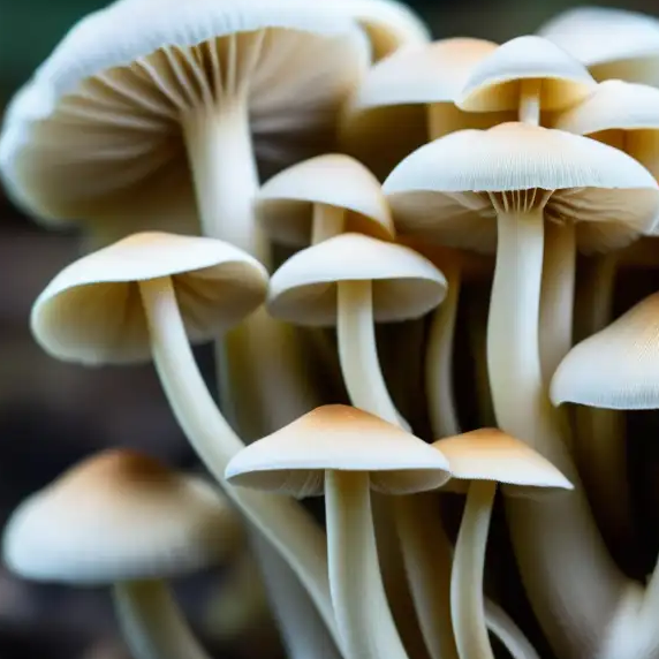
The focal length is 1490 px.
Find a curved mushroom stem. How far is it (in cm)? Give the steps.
Pixel: (532, 417)
Edge pixels: (501, 209), (578, 658)
Span in pixels = sqrt((578 - 501)^2 + (658 - 209)^2) = 456 px
Actual span: about 7.1 cm
Depth = focal length * actual span / span in pixels = 1490 * 7.1 / 456 = 23.2 cm
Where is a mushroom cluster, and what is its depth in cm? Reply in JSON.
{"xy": [490, 353], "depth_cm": 22.7}
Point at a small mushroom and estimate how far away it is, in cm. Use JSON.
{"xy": [360, 580], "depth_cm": 21.8}
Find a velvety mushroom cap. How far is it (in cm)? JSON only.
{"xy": [167, 83], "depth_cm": 23.6}
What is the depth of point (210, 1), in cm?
22.1
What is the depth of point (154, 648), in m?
0.26
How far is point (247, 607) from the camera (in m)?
0.31
